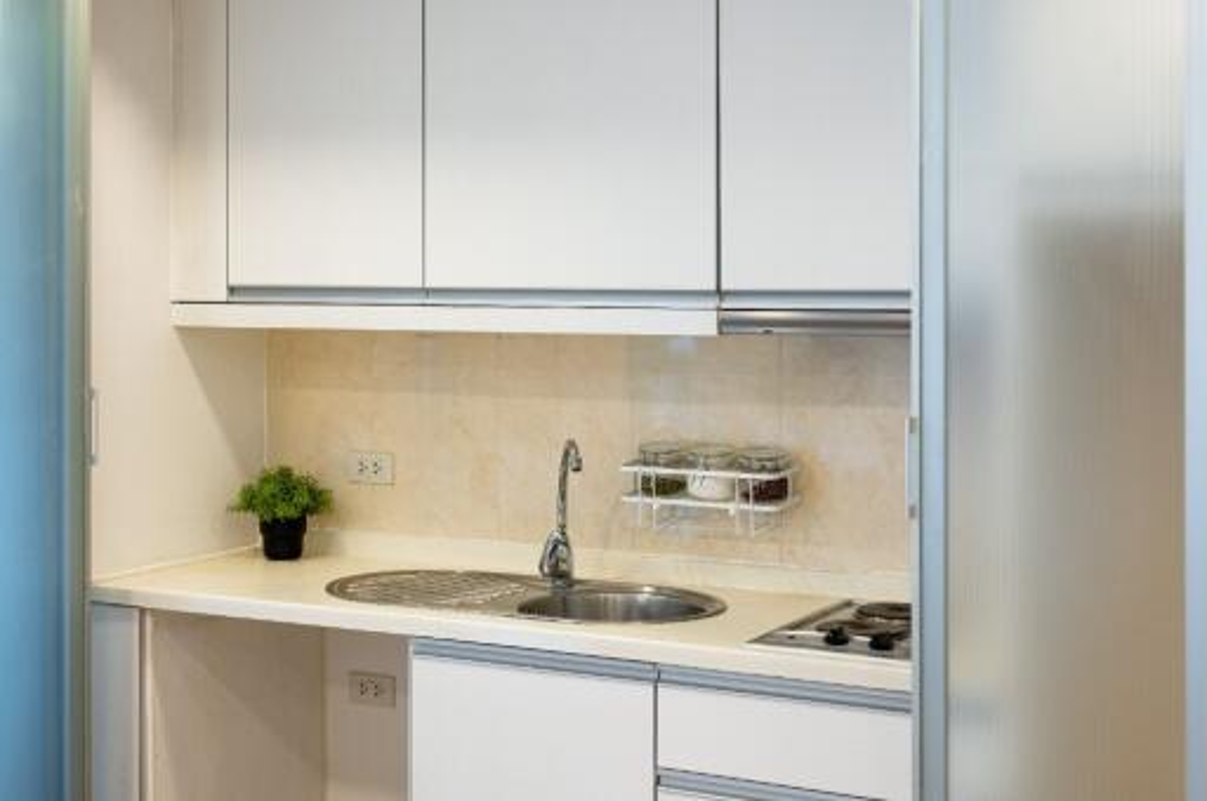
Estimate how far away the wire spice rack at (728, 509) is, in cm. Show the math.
Endpoints: (619, 497), (800, 500)
Physical size ≈ 36.8 cm
Size in pixels = √((800 - 619)² + (500 - 497)²) = 181 px
Focal length ≈ 1710 px
Distance from the camera = focal length × physical size / size in pixels = 1710 × 36.8 / 181 = 347.7 cm
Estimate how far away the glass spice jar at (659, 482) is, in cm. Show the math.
Endpoints: (661, 440), (661, 495)
Physical size ≈ 11.4 cm
Size in pixels = 495 - 440 = 55 px
Distance from the camera = focal length × physical size / size in pixels = 1710 × 11.4 / 55 = 354.4 cm
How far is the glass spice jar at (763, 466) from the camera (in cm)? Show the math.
Endpoints: (763, 445), (763, 503)
Physical size ≈ 11.7 cm
Size in pixels = 503 - 445 = 58 px
Distance from the camera = focal length × physical size / size in pixels = 1710 × 11.7 / 58 = 344.9 cm
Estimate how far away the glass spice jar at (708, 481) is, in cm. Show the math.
Endpoints: (711, 443), (711, 501)
Physical size ≈ 11.7 cm
Size in pixels = 501 - 443 = 58 px
Distance from the camera = focal length × physical size / size in pixels = 1710 × 11.7 / 58 = 344.9 cm
